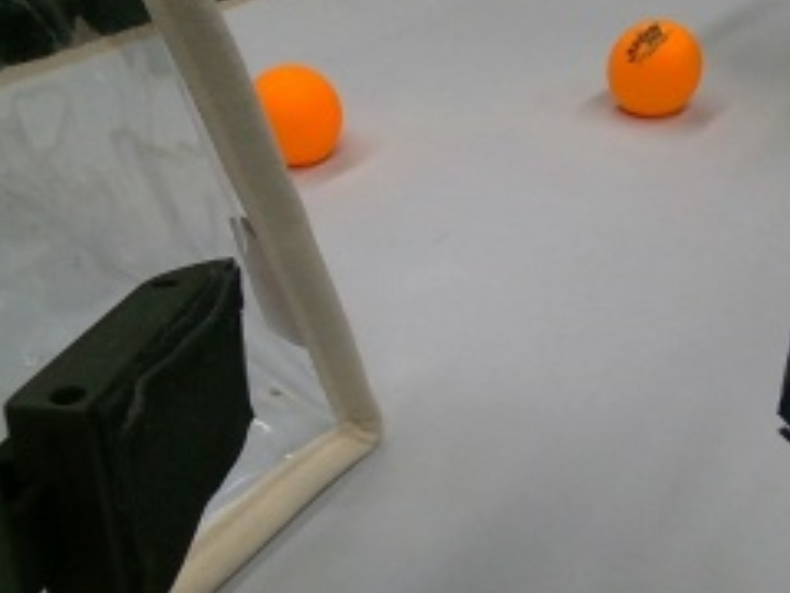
breadth of the orange ball at pixel (659, 57): 4.0cm
